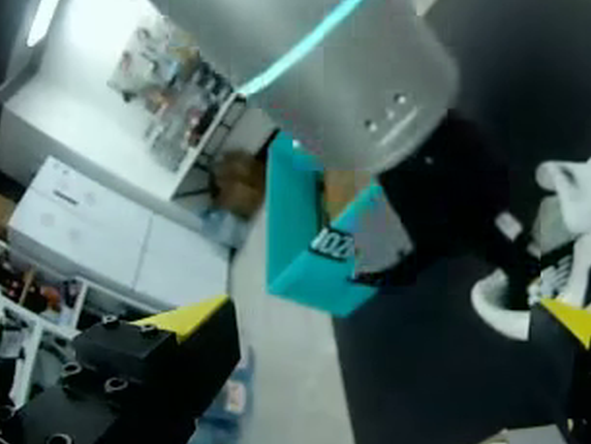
What's the depth of the surface at (382, 384) in this frame, in meters?
Answer: about 0.567 m
In this picture, how far from the camera is the surface at (274, 99), in meters?
Answer: about 0.178 m
Which one's nearer, the surface at (311, 223) or the surface at (438, 408)?
Answer: the surface at (438, 408)
What's the depth to the surface at (115, 8), in meters?
Answer: about 2.867 m
